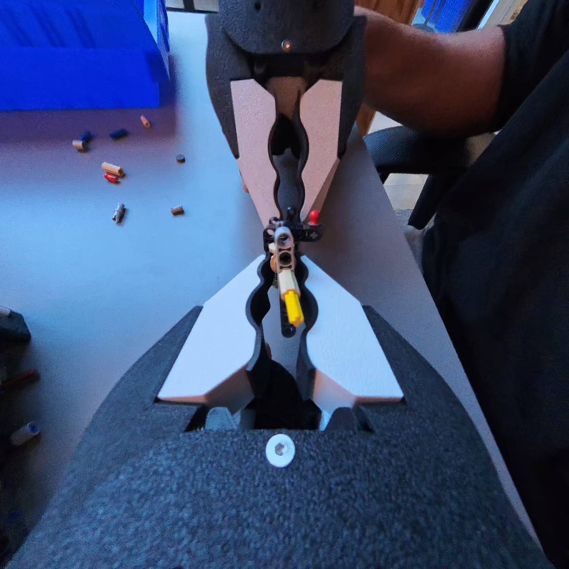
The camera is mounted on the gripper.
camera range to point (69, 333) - 15.3 centimeters
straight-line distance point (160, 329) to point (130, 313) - 2.5 centimeters
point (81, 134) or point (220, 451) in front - point (220, 451)
